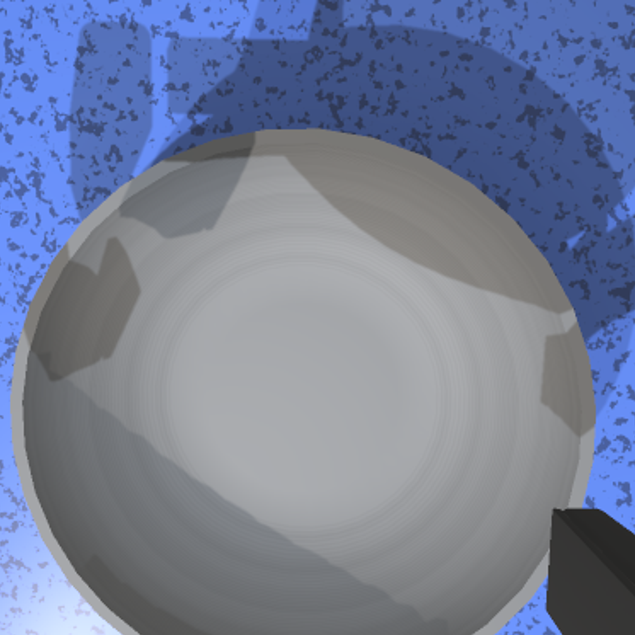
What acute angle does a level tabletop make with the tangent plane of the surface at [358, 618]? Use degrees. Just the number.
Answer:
49
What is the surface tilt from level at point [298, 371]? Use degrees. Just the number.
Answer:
0
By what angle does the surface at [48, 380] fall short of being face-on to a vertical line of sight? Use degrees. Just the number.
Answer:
65
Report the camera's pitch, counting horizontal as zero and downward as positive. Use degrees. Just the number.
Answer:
83
